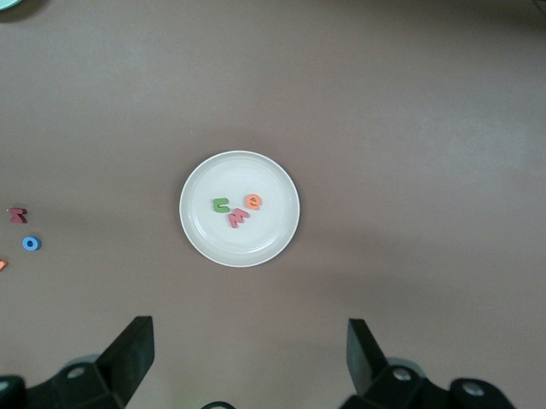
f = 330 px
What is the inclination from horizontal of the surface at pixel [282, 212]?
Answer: 17°.
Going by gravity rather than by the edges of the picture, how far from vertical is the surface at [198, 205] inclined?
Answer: 78°.
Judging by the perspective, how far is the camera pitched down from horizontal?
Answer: 79°.
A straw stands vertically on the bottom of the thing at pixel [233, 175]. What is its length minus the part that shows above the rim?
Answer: 16 millimeters.
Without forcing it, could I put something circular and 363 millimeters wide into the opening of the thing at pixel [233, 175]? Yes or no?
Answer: No.
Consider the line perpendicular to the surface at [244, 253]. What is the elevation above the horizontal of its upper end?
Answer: 70°.
